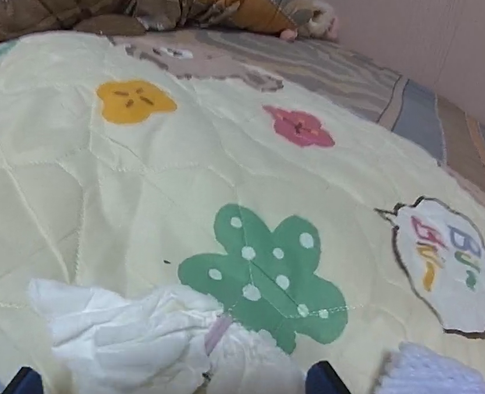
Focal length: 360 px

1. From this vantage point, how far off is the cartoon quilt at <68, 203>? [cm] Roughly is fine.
18
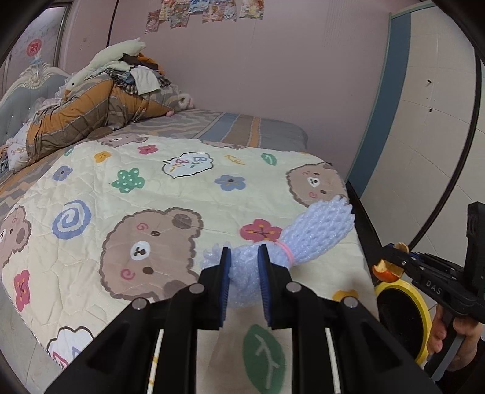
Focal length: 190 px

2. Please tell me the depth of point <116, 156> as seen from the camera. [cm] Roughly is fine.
49
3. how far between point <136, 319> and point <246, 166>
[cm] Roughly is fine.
57
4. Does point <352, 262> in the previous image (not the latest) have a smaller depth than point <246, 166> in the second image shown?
yes
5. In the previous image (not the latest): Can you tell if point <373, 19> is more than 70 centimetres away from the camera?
yes
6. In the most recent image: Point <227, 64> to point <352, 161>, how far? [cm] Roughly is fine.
151
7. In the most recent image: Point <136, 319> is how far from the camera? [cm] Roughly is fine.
5
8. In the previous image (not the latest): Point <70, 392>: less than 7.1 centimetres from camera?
no
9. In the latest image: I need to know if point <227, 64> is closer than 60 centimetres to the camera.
no
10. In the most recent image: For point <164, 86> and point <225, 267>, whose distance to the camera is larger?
point <164, 86>
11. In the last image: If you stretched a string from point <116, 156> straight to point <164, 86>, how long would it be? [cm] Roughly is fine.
101
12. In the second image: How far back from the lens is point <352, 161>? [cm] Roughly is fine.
165
